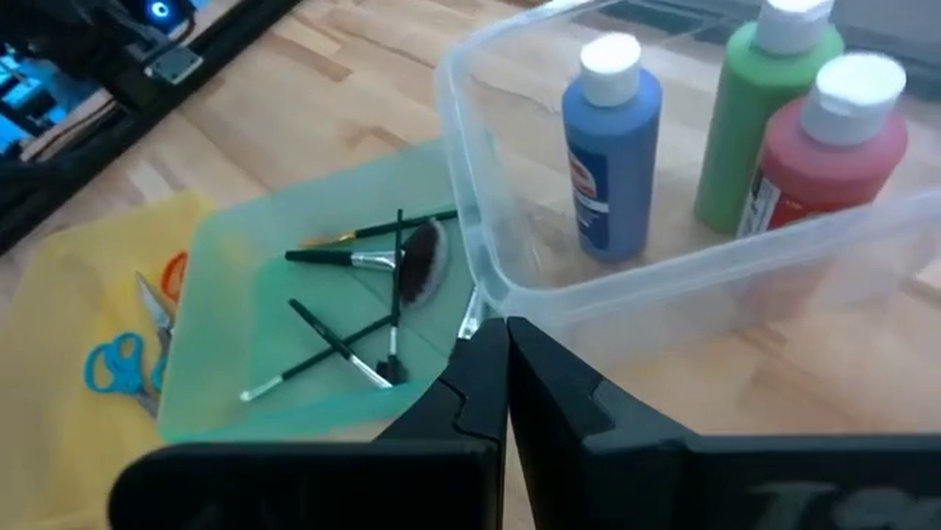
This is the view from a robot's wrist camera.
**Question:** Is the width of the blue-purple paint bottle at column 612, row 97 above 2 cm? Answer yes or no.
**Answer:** yes

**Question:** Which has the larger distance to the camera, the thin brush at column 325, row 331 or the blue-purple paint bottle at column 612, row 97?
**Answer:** The thin brush.

